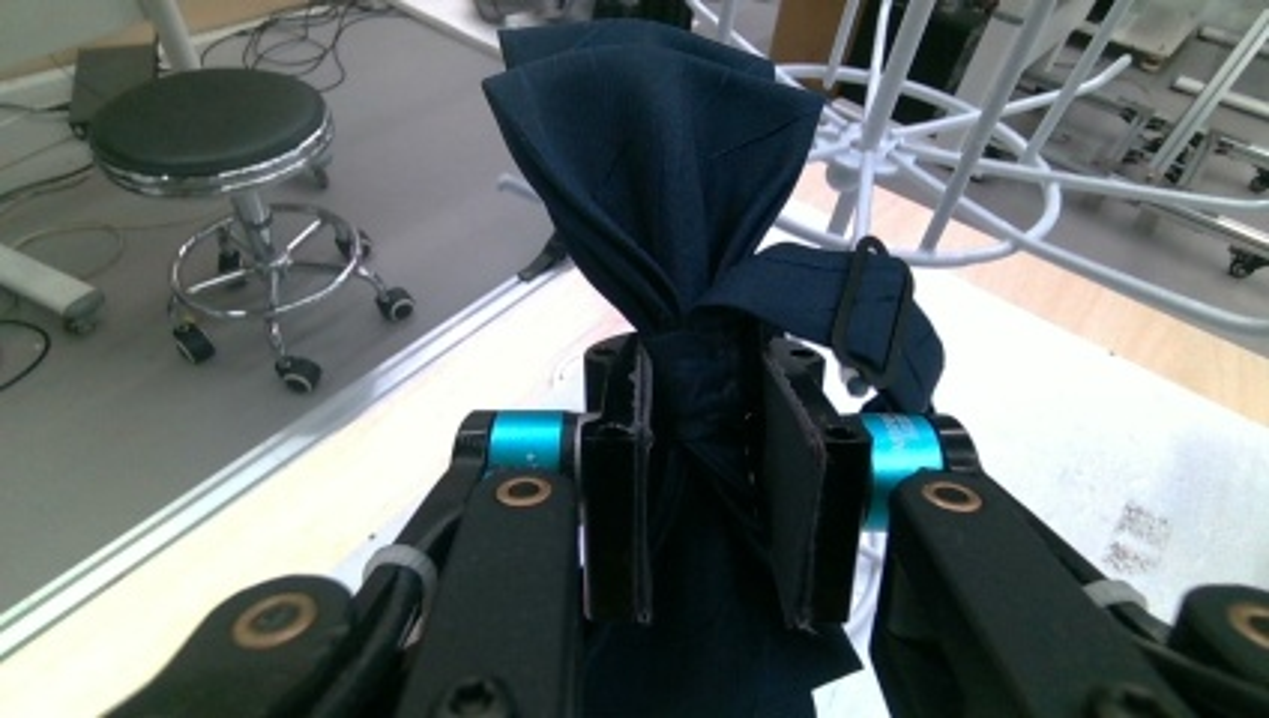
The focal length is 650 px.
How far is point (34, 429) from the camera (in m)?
1.039
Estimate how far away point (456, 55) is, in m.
2.079
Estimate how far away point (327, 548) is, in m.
0.314
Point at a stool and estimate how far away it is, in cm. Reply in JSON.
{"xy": [216, 130], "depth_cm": 90.9}
